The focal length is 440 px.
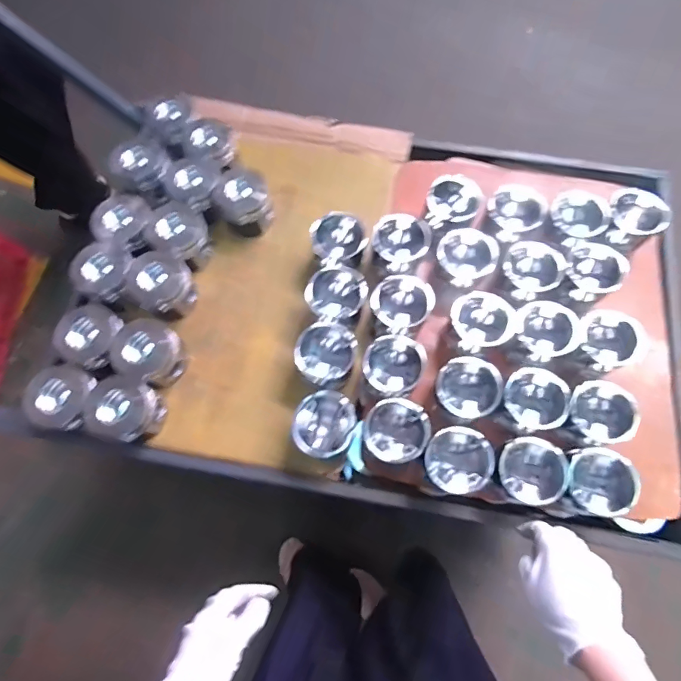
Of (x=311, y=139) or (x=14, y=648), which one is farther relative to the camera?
(x=14, y=648)

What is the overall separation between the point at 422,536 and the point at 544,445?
82.9cm

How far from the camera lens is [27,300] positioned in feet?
5.028

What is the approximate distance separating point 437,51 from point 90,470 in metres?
2.411

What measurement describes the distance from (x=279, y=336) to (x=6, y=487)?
45.91 inches

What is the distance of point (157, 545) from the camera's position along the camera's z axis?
1.510 m

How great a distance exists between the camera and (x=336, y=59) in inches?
82.99

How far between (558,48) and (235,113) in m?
2.082

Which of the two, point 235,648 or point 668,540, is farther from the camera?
point 668,540

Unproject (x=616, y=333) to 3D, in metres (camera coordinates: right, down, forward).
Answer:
(0.448, -0.012, 0.709)

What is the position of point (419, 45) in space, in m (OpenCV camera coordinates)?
(0.390, -1.460, 2.161)

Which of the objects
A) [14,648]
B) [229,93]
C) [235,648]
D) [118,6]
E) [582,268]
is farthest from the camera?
[229,93]

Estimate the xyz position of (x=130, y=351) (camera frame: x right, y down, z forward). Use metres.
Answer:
(-0.332, 0.017, 0.694)

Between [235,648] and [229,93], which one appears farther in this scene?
[229,93]

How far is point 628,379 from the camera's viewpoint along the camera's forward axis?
0.776 metres

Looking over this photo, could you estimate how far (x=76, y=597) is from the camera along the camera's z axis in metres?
1.393

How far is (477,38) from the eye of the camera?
2176 mm

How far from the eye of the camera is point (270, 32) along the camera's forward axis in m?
1.945

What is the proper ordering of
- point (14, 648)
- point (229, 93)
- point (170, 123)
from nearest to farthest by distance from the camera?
1. point (170, 123)
2. point (14, 648)
3. point (229, 93)

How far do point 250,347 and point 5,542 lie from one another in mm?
1191

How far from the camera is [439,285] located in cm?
81.2

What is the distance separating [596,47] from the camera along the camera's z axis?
7.066 feet

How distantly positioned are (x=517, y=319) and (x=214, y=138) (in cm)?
63.8
